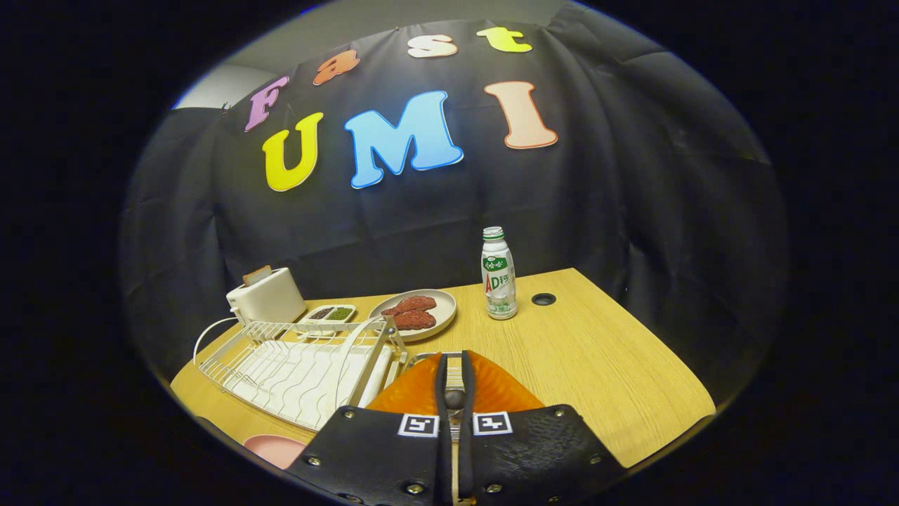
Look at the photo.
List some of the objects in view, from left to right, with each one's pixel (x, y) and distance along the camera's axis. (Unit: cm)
colorful letter: [279, 178], 57.6 cm
red brown meat: [411, 320], 45.0 cm
red brown meat: [412, 303], 51.9 cm
colorful letter: [422, 120], 52.6 cm
white round plate: [444, 310], 48.6 cm
white green bottle: [498, 273], 39.4 cm
colorful letter: [527, 130], 51.9 cm

